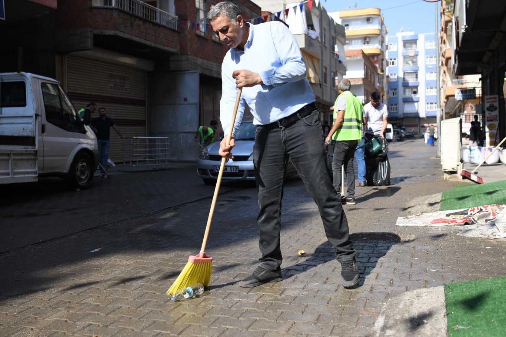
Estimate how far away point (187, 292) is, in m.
3.680
